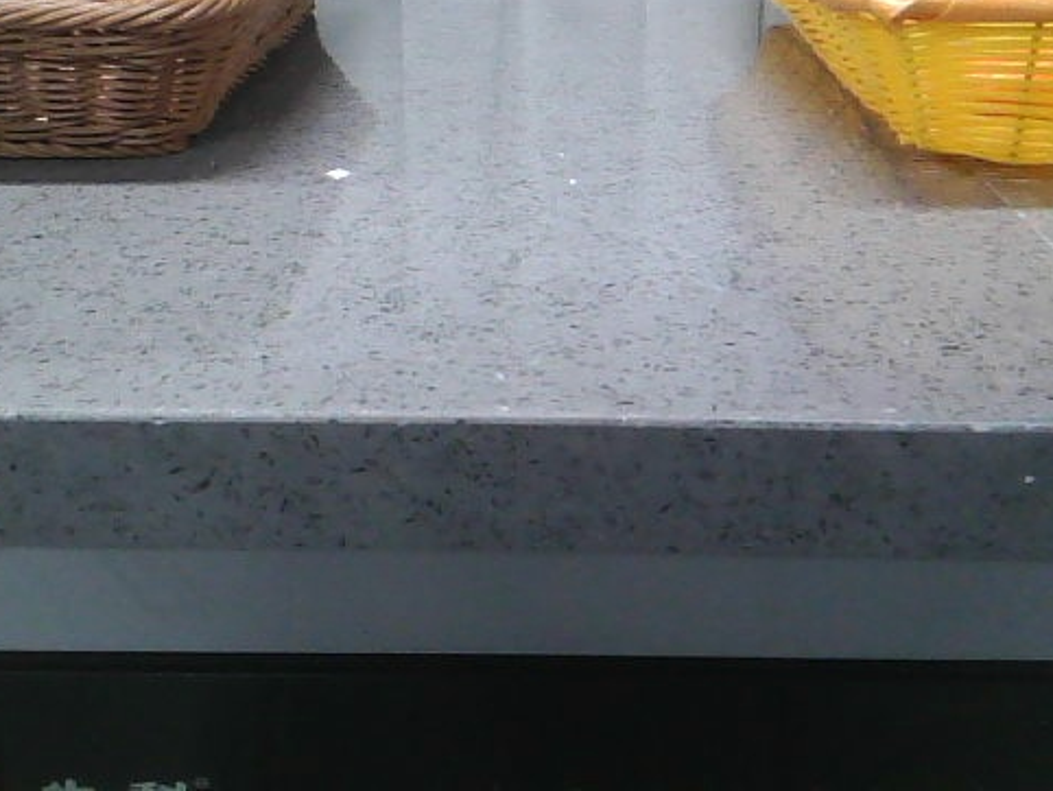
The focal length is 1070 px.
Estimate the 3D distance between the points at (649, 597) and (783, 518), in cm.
5.4
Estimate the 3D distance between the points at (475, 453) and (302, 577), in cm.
7.5
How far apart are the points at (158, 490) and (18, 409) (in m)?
0.038
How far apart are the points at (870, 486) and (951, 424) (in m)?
0.024
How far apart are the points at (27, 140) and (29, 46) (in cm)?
5.2
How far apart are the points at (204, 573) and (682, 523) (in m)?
0.132
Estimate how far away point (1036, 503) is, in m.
0.256
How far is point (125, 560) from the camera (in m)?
0.293
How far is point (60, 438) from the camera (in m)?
0.255
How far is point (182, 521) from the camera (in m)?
0.264
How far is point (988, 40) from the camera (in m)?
0.336
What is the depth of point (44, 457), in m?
0.257
